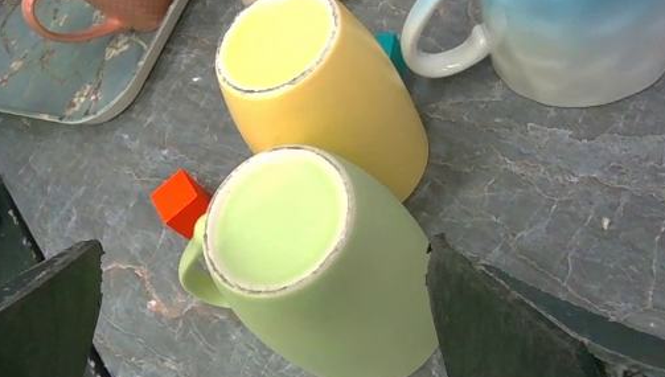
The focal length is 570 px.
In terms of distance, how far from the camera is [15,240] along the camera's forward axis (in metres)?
0.39

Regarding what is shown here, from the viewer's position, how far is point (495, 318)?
0.354 feet

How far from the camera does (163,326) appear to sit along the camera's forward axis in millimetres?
312

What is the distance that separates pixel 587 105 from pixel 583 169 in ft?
0.11

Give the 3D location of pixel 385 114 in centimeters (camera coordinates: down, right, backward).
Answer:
(-3.2, 2.2, -25.3)

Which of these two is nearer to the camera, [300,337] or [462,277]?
[462,277]

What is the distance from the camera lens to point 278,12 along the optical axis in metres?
0.24

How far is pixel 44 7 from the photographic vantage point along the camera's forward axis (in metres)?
0.51

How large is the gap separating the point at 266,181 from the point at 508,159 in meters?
0.14

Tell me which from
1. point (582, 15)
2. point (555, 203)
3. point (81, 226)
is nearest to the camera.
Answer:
point (582, 15)

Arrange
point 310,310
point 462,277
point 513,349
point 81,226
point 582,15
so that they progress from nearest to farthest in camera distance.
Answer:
point 513,349 < point 462,277 < point 310,310 < point 582,15 < point 81,226

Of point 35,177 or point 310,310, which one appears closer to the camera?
point 310,310

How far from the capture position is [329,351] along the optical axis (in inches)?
8.21

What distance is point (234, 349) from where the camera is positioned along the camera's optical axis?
0.29 m

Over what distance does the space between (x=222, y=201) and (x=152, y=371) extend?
14.7 cm

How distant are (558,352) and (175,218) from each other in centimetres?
25.8

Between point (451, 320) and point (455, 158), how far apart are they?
0.570ft

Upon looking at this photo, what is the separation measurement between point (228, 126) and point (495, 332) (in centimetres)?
28.0

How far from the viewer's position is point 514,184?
0.915 feet

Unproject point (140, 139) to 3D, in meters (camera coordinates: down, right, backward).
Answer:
(-0.034, -0.134, -0.387)

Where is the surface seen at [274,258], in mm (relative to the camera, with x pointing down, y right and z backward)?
(23, -19, -186)

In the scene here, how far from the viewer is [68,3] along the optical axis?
19.48 inches

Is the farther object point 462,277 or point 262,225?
point 262,225
